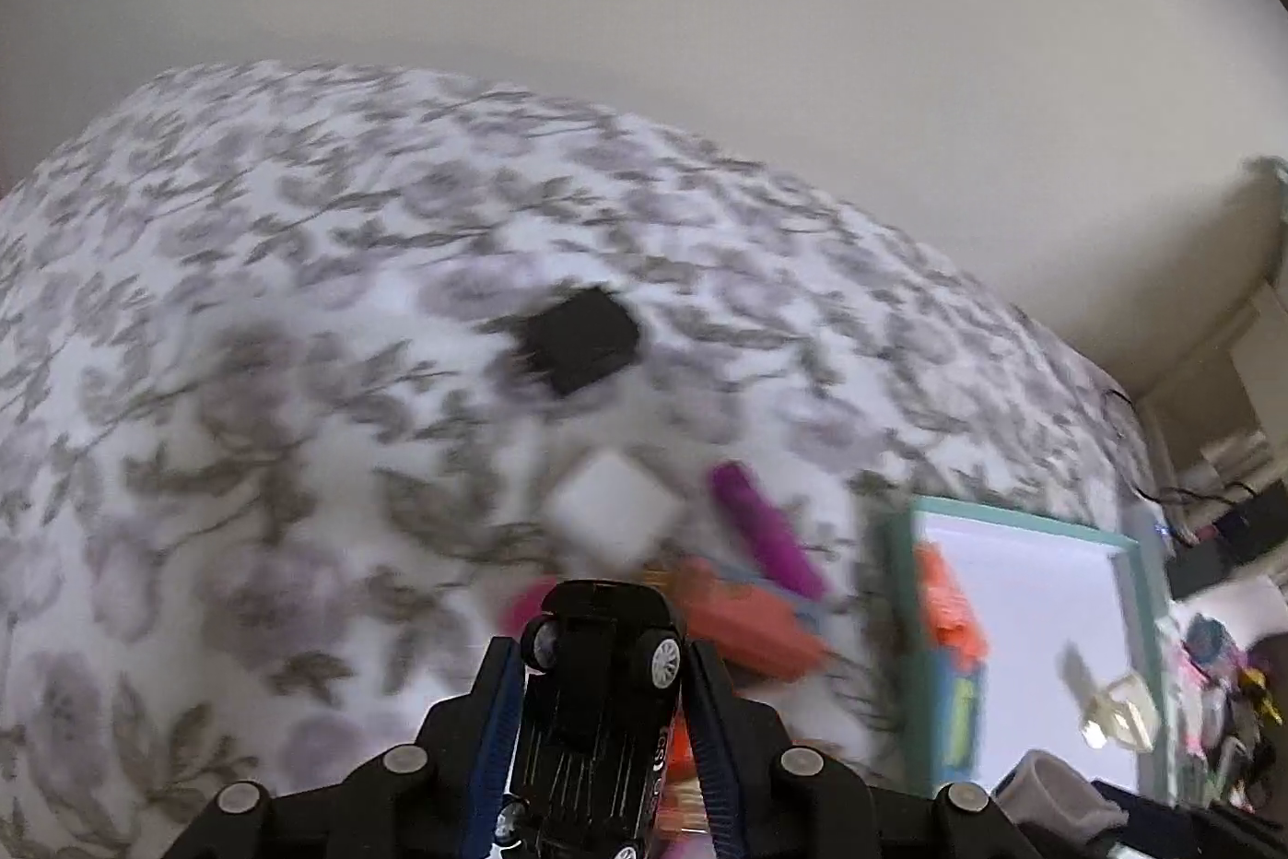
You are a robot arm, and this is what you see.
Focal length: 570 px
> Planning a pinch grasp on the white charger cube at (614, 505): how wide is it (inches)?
roughly 1.8 in
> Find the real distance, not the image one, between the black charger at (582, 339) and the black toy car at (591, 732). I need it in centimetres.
roughly 19.6 cm
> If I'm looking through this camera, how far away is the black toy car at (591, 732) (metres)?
roughly 0.103 m
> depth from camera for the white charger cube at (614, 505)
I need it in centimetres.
roughly 22.4 cm
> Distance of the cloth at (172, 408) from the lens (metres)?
roughly 0.223 m
